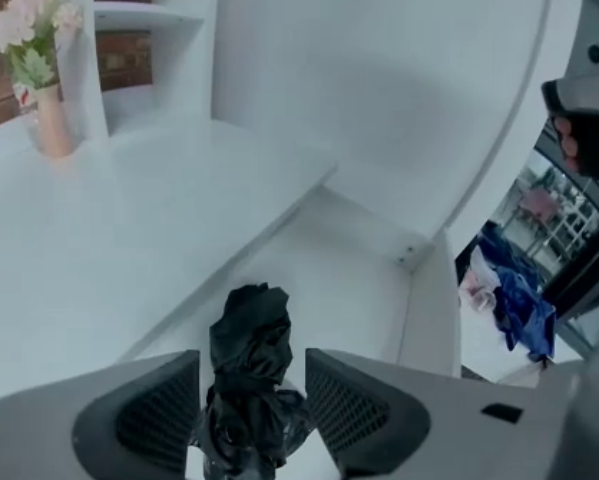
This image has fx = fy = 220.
From the lens, the point at (242, 189) is about 10.7 inches away.
Comparing how far the point at (315, 82) and the point at (98, 255) are from the camera, the farther is the point at (315, 82).
The photo places the point at (78, 92) at a depth of 8.6 inches.
The depth of the point at (184, 101) is 18.6 inches.
The point at (409, 70) is at a depth of 19.1 inches.
The camera is separated from the point at (68, 162) by 8.3 inches.
